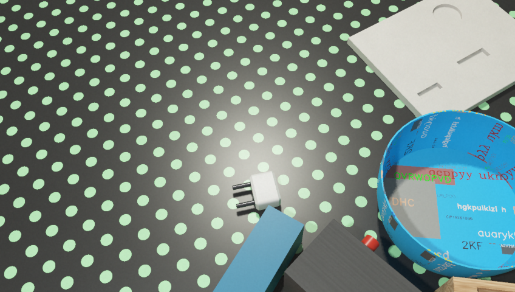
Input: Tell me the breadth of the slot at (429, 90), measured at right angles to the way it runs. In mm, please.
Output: 8
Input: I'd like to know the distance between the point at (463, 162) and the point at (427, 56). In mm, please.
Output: 130
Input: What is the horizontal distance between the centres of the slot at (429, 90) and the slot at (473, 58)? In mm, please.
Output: 69
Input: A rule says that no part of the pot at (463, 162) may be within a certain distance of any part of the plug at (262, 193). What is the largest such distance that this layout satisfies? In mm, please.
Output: 85
